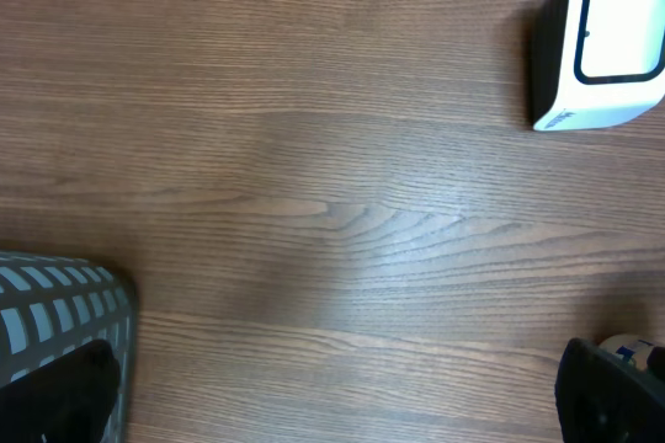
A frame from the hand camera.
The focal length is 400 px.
In the tool frame, what's the up-or-down component of the offset to the white barcode scanner near (605, 41) from the tool axis?
A) down by 6.4 cm
B) up by 6.4 cm
Answer: B
Robot, how far are your fingertips from the grey basket near (14, 307)?
A) 19.0 cm
B) 29.4 cm
Answer: A
How far does the hand need to go straight ahead to be even with the white barcode scanner near (605, 41)?
A) 44.4 cm
B) 27.1 cm
Answer: B
